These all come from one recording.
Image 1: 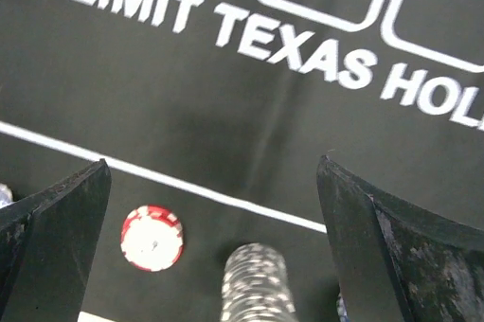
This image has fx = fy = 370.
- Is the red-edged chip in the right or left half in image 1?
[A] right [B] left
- B
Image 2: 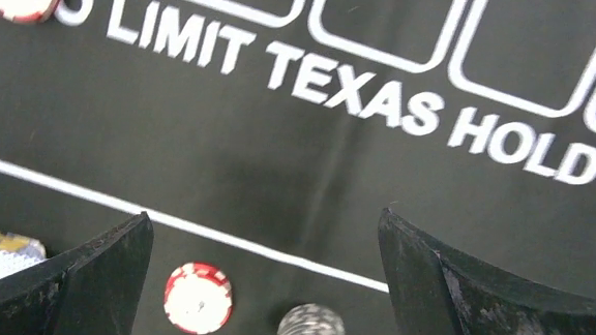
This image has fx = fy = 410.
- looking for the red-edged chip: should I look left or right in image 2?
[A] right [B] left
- B
